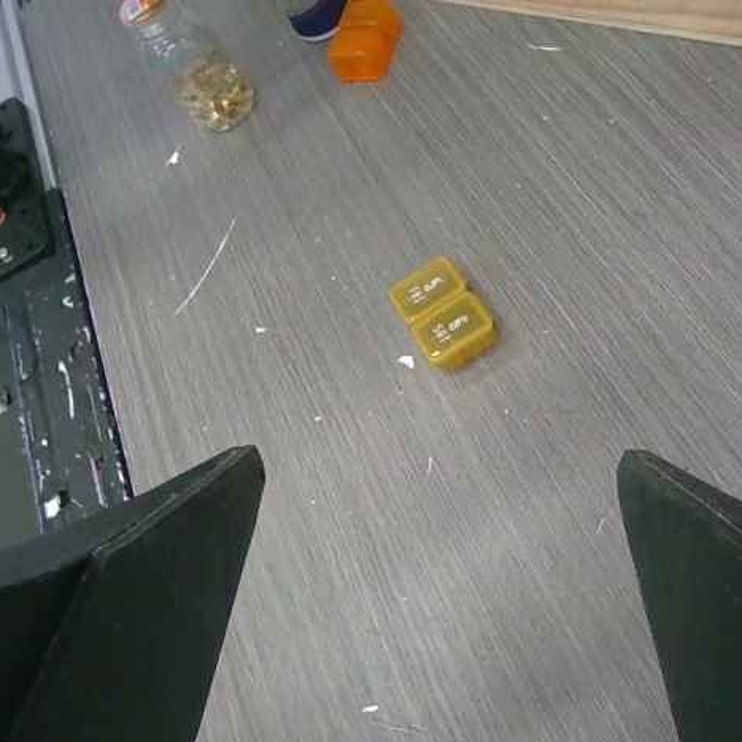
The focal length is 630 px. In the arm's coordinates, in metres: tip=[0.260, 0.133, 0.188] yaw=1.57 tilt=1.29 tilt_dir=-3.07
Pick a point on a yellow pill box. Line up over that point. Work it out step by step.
Yellow pill box: pixel (456, 332)
Spot straight below the gripper: (522, 562)
Offset right in the picture ≈ -0.027 m
Offset up in the picture ≈ 0.118 m
Picture right, in the arm's axes = (cos(yaw), sin(yaw)) = (cos(1.57), sin(1.57)) = (0.001, 1.000)
Picture up, in the arm's axes = (-sin(yaw), cos(yaw)) = (-1.000, 0.001)
Move = offset right * picture right + offset up * picture up = -0.027 * (0.001, 1.000) + 0.118 * (-1.000, 0.001) = (-0.118, -0.027) m
Goal = tip + move = (0.260, 0.133) + (-0.118, -0.027) = (0.142, 0.106) m
Distance to move = sqrt((-0.118)^2 + (-0.027)^2) = 0.121 m
Lined up to begin with (within 0.02 m)? 0.121 >= 0.02, so no
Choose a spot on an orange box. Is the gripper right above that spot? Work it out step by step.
Orange box: pixel (367, 32)
Spot straight below the gripper: (522, 562)
Offset right in the picture ≈ -0.090 m
Offset up in the picture ≈ 0.368 m
Picture right, in the arm's axes = (cos(yaw), sin(yaw)) = (cos(1.57), sin(1.57)) = (0.001, 1.000)
Picture up, in the arm's axes = (-sin(yaw), cos(yaw)) = (-1.000, 0.001)
Move = offset right * picture right + offset up * picture up = -0.090 * (0.001, 1.000) + 0.368 * (-1.000, 0.001) = (-0.368, -0.090) m
Goal = tip + move = (0.260, 0.133) + (-0.368, -0.090) = (-0.108, 0.043) m
Distance to move = sqrt((-0.368)^2 + (-0.090)^2) = 0.379 m
Lined up (within 0.02 m)? 0.379 >= 0.02, so no
